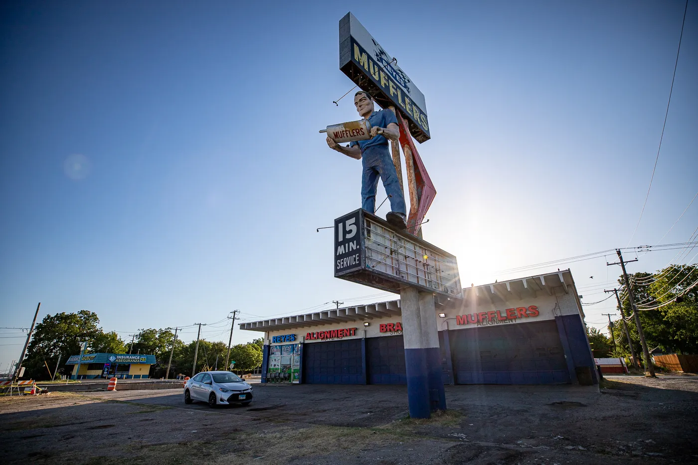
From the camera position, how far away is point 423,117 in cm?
1377

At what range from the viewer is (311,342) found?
27281 millimetres

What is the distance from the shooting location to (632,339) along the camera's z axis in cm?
4353

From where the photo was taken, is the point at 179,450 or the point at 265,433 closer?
the point at 179,450

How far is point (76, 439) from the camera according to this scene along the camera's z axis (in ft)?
25.4

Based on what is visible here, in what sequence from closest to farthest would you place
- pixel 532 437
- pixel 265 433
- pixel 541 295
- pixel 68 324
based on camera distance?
1. pixel 532 437
2. pixel 265 433
3. pixel 541 295
4. pixel 68 324

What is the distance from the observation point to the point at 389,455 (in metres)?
5.73

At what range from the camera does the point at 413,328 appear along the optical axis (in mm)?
9320

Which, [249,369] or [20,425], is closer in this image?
[20,425]

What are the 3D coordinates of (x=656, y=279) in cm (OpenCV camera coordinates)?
(3483, 536, 3447)

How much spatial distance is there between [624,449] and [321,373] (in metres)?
23.2

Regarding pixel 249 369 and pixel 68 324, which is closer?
pixel 68 324

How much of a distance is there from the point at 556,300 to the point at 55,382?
54878mm

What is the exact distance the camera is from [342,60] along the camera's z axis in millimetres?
10484

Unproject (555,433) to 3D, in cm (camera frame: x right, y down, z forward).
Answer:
(447, 437, 661)

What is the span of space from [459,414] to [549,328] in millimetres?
11464

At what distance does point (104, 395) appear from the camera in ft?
63.4

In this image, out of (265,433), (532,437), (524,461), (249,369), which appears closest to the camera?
(524,461)

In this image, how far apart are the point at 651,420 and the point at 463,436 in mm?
4476

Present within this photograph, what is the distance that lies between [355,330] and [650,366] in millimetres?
21454

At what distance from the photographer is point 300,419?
9.70m

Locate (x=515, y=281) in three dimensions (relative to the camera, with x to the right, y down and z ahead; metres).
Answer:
(9.36, 2.78, 17.16)

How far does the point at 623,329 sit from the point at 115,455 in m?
63.0
